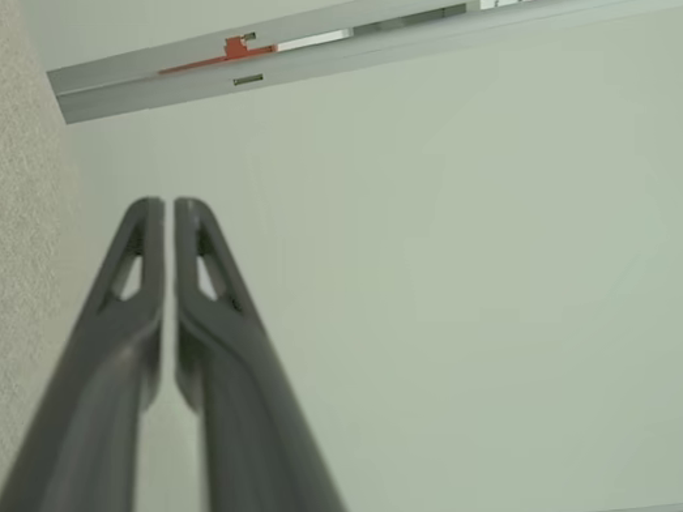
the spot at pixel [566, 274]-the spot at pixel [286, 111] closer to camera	the spot at pixel [286, 111]
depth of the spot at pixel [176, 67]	0.717 m
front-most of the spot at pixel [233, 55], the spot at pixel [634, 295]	the spot at pixel [233, 55]
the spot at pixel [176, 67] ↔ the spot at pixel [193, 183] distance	0.158 m
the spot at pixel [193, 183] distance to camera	0.808 m
